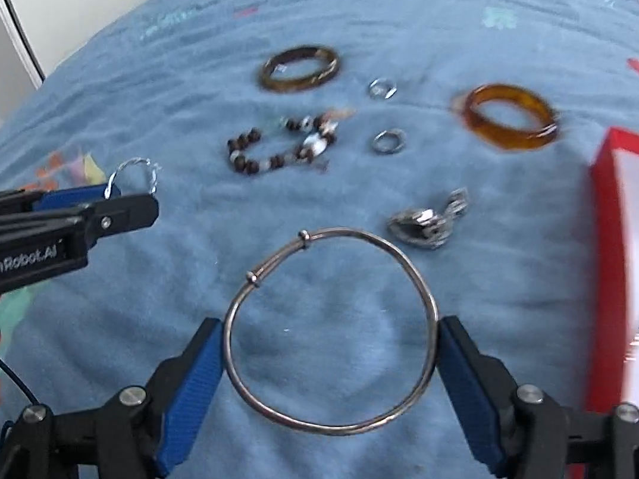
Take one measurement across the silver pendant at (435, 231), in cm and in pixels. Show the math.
Real size ~ 2.2 cm
Edge pixels: (427, 208), (441, 246)
Size in the image = sqrt((441 - 427)**2 + (246 - 208)**2) = 40 px
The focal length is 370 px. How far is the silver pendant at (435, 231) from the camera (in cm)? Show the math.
Depth = focal length * real size / size in the image = 370 * 2.2 / 40 = 20.4 cm
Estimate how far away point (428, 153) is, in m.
0.230
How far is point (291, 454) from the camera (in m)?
0.138
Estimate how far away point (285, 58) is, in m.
0.333
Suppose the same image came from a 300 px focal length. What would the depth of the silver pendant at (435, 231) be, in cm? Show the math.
Depth = focal length * real size / size in the image = 300 * 2.2 / 40 = 16.5 cm
